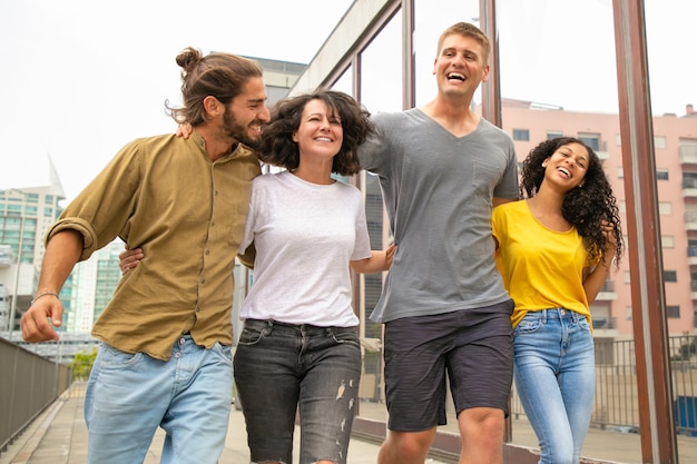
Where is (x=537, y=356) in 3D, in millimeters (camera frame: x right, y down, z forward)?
(727, 480, 2742)

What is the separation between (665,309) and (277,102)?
97.8 inches

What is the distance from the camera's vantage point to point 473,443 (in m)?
2.54

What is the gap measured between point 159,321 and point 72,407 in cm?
2088

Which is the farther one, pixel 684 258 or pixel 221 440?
pixel 684 258

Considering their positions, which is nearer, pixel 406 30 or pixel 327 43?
pixel 406 30

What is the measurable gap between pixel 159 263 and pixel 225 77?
709mm

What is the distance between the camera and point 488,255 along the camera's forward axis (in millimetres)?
2803

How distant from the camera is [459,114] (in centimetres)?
299

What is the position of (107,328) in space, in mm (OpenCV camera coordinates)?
(-760, 305, 2244)

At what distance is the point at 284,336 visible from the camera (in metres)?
2.49

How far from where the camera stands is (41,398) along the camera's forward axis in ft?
54.1

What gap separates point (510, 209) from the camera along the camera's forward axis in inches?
120

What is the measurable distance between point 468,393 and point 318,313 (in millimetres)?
633

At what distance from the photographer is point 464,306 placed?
8.84 ft

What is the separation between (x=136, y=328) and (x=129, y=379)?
6.2 inches

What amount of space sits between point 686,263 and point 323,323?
2411mm

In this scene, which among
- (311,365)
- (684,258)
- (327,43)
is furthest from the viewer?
(327,43)

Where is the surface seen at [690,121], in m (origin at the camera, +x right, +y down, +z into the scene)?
(1.90, -0.61, 3.96)

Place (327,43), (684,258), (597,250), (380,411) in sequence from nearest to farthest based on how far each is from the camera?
(597,250) → (684,258) → (380,411) → (327,43)

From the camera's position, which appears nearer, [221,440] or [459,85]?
[221,440]

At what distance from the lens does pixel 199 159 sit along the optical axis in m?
2.46

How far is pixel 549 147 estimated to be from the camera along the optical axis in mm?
3357
